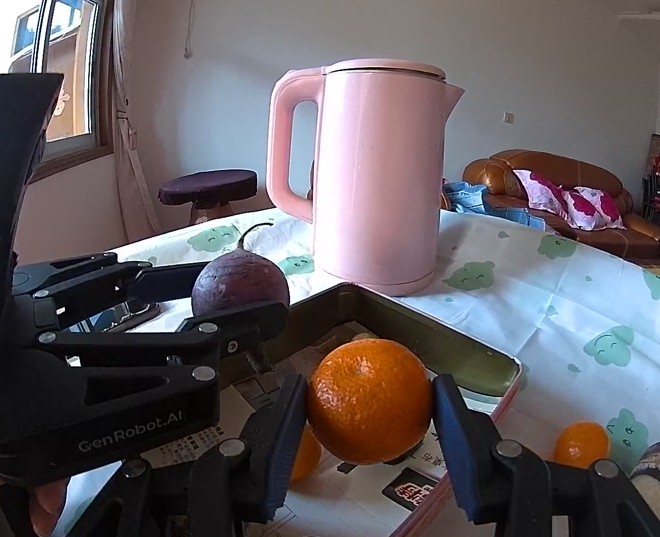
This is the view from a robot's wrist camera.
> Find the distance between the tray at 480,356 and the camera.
19 centimeters
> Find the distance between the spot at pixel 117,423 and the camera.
7 centimeters
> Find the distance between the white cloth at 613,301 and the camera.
26 centimeters
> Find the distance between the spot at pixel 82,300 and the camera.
13 centimeters
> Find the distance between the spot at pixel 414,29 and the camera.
204 centimeters
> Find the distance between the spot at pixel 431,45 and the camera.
210 centimeters
